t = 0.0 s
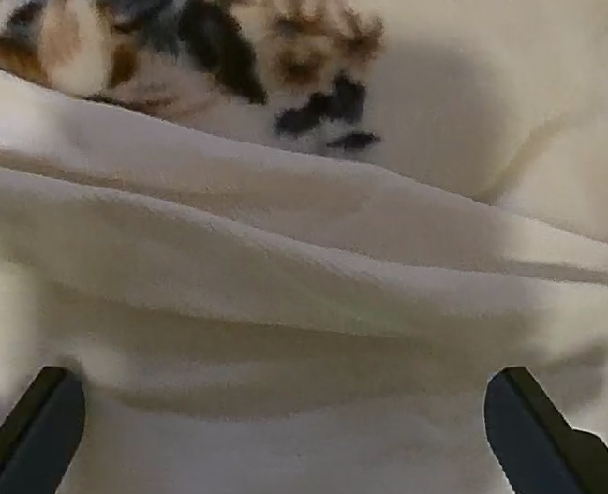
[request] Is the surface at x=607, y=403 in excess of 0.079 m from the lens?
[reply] Yep
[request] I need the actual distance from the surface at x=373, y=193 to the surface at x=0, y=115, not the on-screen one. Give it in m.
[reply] 0.107 m
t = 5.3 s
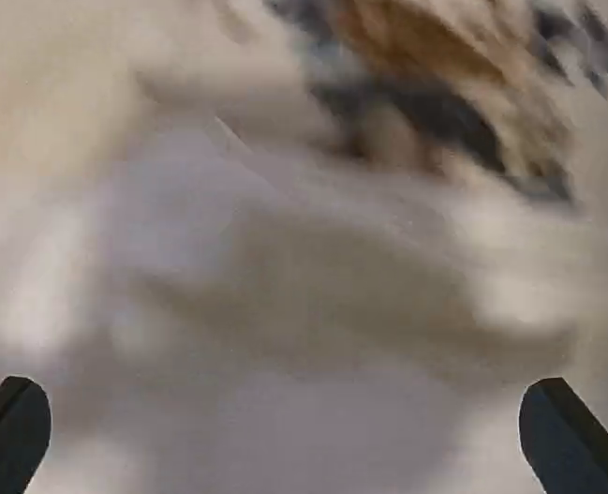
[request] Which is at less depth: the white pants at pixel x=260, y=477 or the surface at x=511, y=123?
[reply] The white pants at pixel x=260, y=477
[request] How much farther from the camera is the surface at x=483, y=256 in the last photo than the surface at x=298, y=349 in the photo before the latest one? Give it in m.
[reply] 0.070 m
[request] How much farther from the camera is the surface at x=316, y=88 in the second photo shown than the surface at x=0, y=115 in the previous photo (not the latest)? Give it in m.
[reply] 0.083 m
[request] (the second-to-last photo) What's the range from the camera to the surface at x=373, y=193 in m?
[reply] 0.162 m
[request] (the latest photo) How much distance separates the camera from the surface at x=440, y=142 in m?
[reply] 0.232 m
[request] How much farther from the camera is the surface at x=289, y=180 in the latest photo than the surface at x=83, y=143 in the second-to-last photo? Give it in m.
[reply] 0.067 m
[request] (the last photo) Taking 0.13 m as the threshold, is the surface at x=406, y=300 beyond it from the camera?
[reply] Yep
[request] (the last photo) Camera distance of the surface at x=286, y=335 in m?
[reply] 0.198 m
